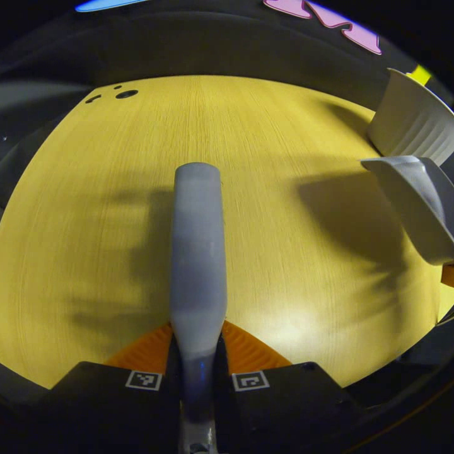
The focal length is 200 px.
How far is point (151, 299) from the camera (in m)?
0.163
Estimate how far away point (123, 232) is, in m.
0.191
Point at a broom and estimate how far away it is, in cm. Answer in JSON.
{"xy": [197, 252], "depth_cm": 11.8}
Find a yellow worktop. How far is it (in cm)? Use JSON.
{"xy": [237, 126], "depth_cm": 26.3}
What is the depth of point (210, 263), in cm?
11.6
